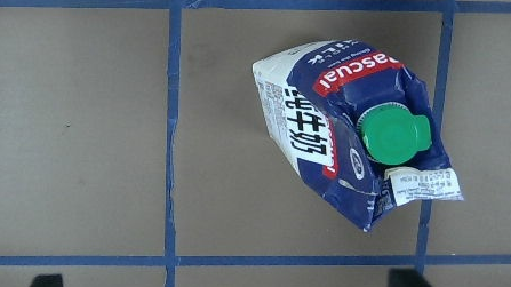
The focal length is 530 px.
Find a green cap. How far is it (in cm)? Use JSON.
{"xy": [394, 134], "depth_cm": 28.2}
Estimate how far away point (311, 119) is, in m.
0.346
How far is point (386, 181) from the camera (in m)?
0.291
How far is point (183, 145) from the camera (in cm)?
47.9
